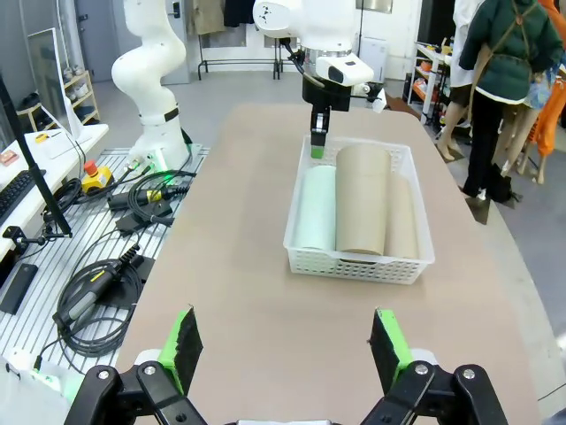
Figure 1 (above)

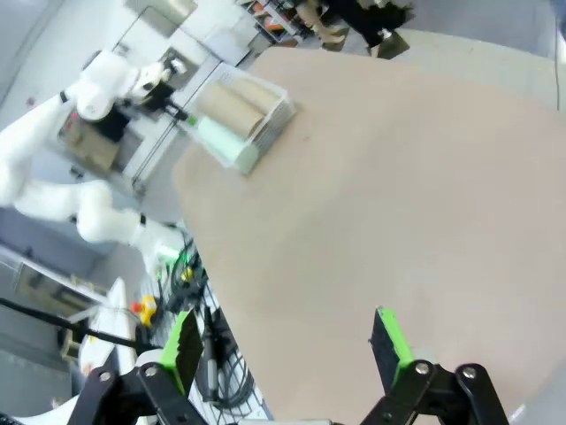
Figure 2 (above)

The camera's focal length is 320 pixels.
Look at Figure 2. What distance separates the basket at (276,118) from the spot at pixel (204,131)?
8.3 inches
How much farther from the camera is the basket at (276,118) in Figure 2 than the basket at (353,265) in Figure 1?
9.9 inches
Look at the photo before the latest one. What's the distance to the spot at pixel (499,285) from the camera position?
18.0 inches
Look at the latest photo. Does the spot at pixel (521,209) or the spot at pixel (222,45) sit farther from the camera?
The spot at pixel (222,45)
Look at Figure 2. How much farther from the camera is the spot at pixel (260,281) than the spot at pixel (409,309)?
8.0 inches
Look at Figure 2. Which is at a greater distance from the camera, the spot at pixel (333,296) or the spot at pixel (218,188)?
The spot at pixel (218,188)
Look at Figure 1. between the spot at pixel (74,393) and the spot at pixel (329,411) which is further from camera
The spot at pixel (74,393)
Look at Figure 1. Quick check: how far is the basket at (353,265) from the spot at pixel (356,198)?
3.8 inches
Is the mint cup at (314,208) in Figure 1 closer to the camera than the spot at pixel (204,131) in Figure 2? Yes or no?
Yes
